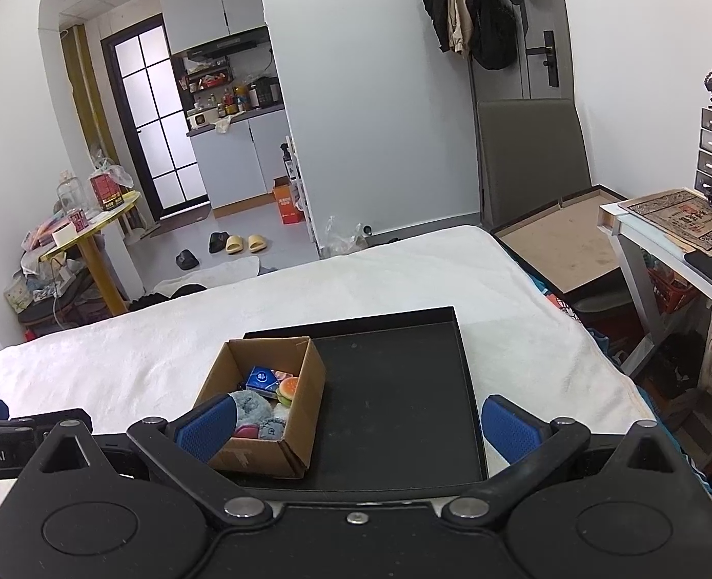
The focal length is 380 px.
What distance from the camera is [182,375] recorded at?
0.68 metres

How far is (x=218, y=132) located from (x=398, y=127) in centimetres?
148.5

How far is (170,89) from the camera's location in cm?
257.2

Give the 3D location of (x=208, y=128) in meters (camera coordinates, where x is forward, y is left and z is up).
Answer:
(2.425, 1.053, 1.158)

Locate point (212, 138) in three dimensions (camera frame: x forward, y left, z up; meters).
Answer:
(2.466, 1.029, 1.089)

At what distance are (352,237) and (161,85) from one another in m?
2.28

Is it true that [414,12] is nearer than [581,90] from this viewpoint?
No

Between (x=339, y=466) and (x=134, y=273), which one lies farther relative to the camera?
(x=134, y=273)

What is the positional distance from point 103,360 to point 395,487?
74.5 cm

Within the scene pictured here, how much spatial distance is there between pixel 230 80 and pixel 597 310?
2.96 m

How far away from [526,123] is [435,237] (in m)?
0.42

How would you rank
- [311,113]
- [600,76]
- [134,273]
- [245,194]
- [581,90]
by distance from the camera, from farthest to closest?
[245,194], [134,273], [311,113], [581,90], [600,76]

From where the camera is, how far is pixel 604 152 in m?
0.89

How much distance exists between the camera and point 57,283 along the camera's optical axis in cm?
130.3

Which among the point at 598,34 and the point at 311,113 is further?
the point at 311,113

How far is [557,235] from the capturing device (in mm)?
827

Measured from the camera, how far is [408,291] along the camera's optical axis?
2.532 feet

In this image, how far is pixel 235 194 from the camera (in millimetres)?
2739

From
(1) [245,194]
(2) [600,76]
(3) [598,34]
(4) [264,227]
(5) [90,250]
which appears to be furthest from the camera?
(1) [245,194]

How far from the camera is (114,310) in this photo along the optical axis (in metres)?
1.27

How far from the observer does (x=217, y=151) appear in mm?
2527

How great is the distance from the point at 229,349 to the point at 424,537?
0.56 m

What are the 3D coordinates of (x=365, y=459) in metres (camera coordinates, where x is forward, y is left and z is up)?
(0.460, -0.012, -0.219)
